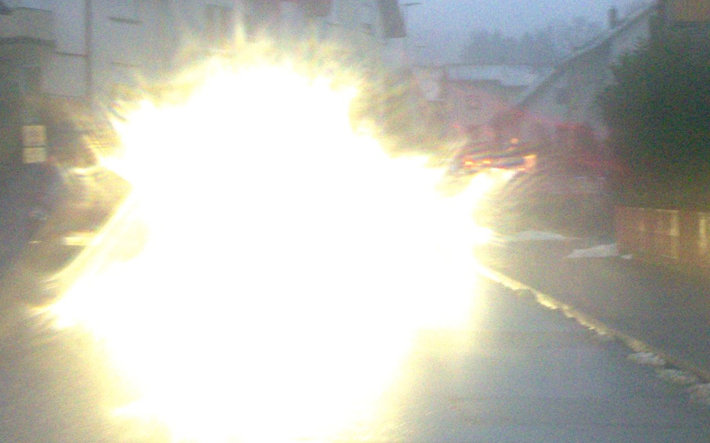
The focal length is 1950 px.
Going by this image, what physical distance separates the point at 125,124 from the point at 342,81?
14228 mm

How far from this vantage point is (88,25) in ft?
205

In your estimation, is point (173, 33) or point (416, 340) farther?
point (173, 33)

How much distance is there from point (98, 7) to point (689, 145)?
39057 mm

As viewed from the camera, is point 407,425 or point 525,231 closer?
point 407,425

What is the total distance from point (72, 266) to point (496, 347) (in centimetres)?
1185

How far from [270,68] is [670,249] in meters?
44.5

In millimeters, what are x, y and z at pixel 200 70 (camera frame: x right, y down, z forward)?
(-5172, -5012, 64995)

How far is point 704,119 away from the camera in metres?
24.2

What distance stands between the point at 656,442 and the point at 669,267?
15069 mm

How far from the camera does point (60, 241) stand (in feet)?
89.6

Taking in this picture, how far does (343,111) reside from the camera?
75536 mm

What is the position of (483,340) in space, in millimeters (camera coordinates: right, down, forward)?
(1116, 1025, 16953)

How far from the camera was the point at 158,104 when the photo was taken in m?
64.6

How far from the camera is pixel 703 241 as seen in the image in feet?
80.5

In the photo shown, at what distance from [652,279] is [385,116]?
5404cm

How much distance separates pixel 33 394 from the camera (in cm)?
1279

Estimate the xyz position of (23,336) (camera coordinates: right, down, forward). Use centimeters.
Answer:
(-290, 100, 1704)

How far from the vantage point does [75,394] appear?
1261 centimetres

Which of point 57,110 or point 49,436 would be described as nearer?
point 49,436

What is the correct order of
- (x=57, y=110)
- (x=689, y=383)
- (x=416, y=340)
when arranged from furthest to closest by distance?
(x=57, y=110), (x=416, y=340), (x=689, y=383)

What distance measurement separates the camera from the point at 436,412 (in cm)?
1209

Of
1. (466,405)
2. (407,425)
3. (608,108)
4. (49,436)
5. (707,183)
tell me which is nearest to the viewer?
(49,436)
